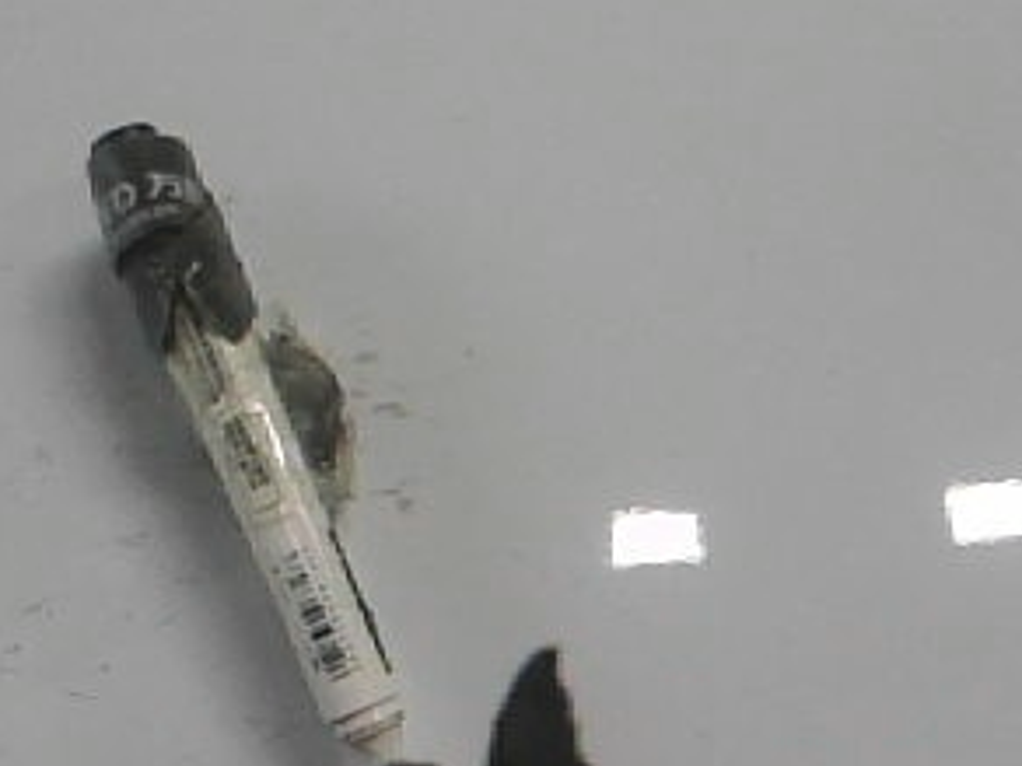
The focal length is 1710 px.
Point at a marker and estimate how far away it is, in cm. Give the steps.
Location: (176, 257)
Edge pixels: (119, 132), (398, 731)
Apparent span = √((398 - 119)² + (731 - 132)²) = 661 px
Real span ≈ 11.7 cm
Depth = focal length · real span / apparent span = 1710 · 11.7 / 661 = 30.3 cm
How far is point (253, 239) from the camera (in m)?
0.330
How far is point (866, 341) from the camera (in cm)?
32.8
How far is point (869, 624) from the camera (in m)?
0.324
